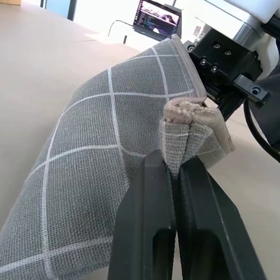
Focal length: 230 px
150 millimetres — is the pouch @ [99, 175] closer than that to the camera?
yes
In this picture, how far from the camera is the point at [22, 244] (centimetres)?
The camera is 8.3 centimetres from the point at [22, 244].
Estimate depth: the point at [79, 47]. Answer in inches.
The depth is 17.0 inches.
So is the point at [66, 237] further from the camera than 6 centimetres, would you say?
yes
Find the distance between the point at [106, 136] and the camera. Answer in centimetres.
The point at [106, 136] sits about 11.2 centimetres away.
